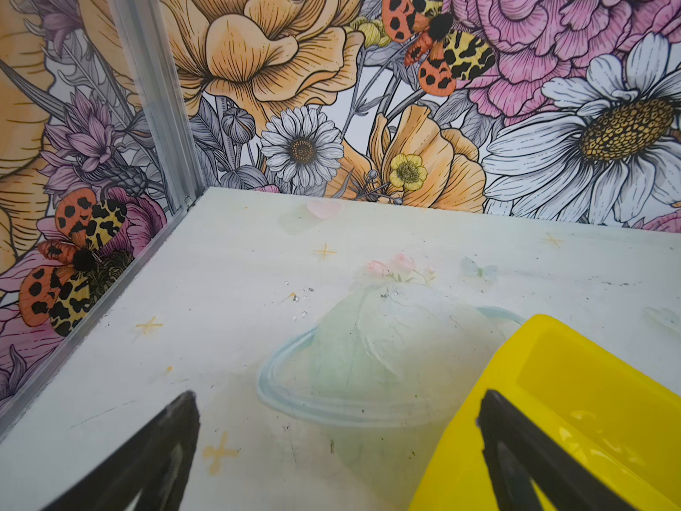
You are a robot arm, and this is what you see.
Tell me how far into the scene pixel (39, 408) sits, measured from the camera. 231 mm
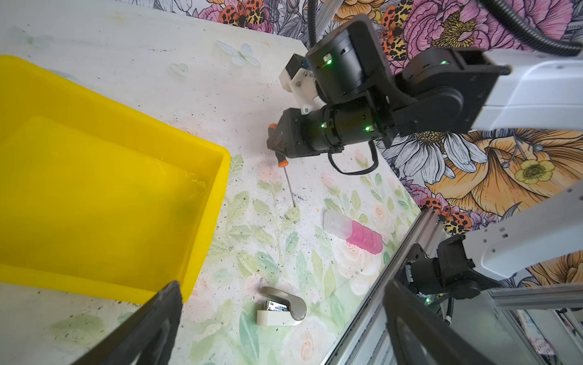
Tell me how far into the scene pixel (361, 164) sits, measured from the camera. 595 mm
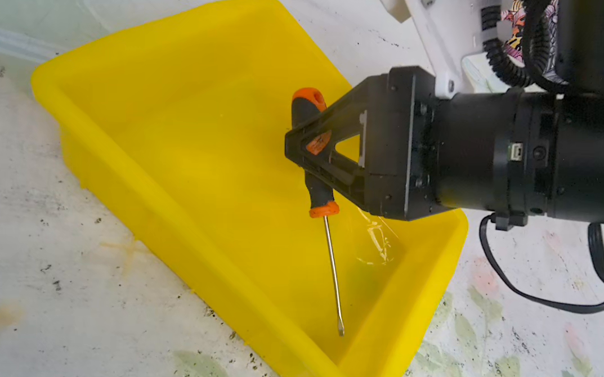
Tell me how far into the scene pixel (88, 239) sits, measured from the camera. 262 mm
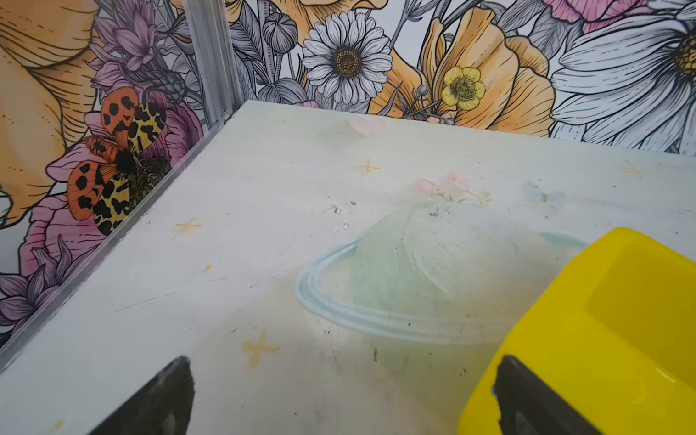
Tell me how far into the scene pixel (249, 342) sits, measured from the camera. 224 mm
